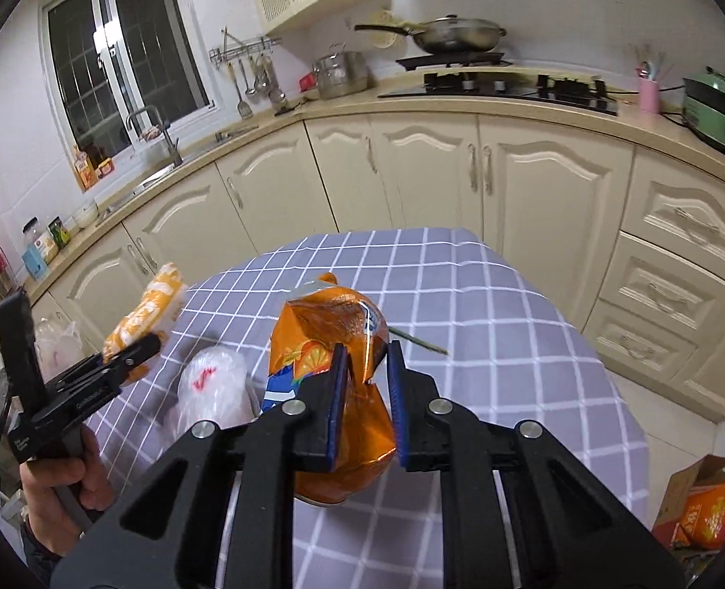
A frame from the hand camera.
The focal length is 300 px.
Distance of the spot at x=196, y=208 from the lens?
Roughly 0.982 m.

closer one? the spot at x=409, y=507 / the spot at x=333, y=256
The spot at x=409, y=507.

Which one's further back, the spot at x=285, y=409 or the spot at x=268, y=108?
The spot at x=268, y=108.

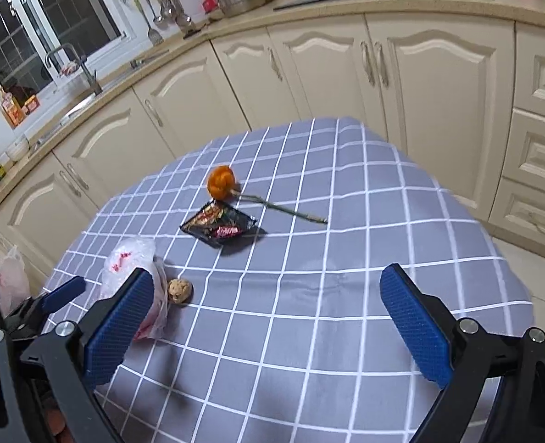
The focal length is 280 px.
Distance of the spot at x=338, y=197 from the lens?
Roughly 0.256 m.

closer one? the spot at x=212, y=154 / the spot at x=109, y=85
The spot at x=212, y=154.

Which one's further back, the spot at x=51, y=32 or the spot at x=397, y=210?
The spot at x=51, y=32.

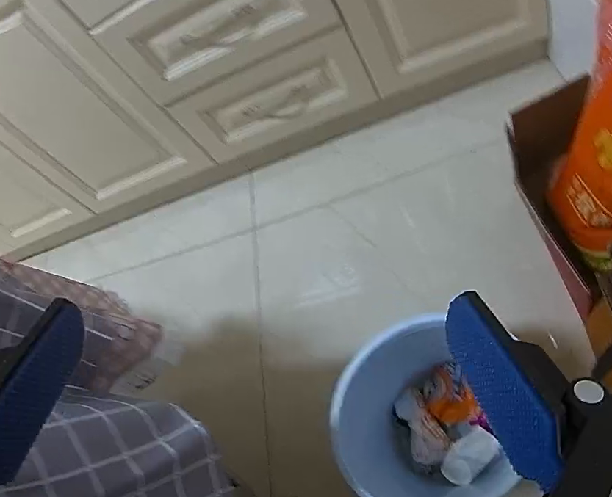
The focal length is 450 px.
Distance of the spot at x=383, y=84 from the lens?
Roughly 0.896 m.

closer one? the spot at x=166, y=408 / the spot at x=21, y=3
The spot at x=166, y=408.

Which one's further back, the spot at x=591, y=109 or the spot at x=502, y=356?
The spot at x=591, y=109.

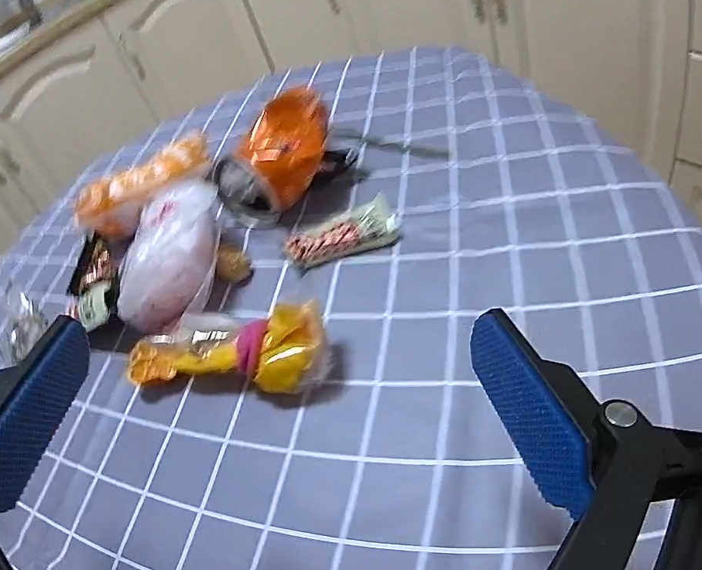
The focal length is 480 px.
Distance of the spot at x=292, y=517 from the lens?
Roughly 0.192 m.

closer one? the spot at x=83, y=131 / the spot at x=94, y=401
The spot at x=94, y=401.

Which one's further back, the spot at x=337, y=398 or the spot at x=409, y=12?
The spot at x=409, y=12.

